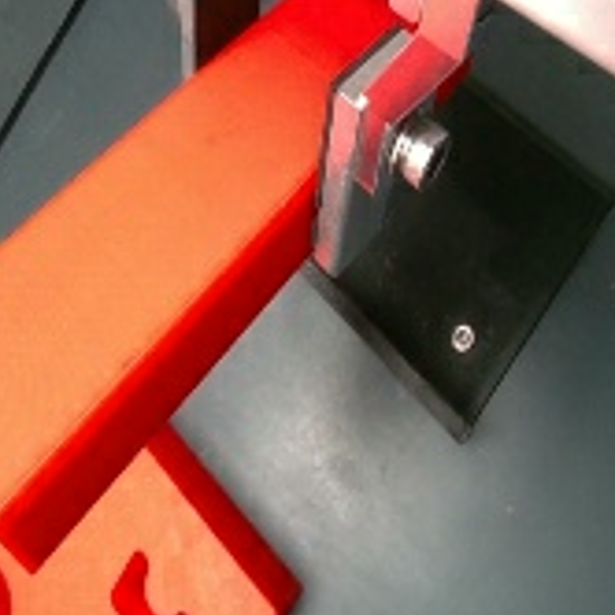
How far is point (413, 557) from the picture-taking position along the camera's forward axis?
30.0 centimetres

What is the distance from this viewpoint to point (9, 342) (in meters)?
0.111

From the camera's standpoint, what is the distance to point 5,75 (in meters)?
0.377

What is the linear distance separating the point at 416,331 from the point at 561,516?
0.301 feet

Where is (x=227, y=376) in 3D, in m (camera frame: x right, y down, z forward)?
(-0.046, 0.030, 0.334)

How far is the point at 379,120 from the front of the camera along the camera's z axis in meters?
0.117

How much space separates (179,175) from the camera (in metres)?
0.135

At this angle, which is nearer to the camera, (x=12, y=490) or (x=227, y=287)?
(x=12, y=490)

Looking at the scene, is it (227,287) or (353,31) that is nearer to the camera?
(227,287)

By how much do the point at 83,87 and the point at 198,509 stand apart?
0.236 metres

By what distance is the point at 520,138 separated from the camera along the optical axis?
0.277 m

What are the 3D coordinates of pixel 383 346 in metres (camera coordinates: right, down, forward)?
(0.032, 0.013, 0.258)

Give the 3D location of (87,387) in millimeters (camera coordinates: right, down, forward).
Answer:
(-43, 12, 109)

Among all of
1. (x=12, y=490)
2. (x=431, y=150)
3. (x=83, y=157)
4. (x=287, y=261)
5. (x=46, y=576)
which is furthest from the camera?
(x=83, y=157)

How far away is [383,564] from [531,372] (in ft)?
0.338

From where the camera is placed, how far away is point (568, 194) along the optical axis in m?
0.278

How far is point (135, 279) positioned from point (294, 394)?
0.683 feet

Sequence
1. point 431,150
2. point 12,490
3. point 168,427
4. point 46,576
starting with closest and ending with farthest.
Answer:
point 12,490 < point 431,150 < point 46,576 < point 168,427

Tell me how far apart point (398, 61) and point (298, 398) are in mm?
217

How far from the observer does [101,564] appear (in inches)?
11.22

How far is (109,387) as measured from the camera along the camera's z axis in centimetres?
11.0

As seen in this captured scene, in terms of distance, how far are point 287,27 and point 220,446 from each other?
0.691 feet

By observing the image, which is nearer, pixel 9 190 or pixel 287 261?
pixel 287 261
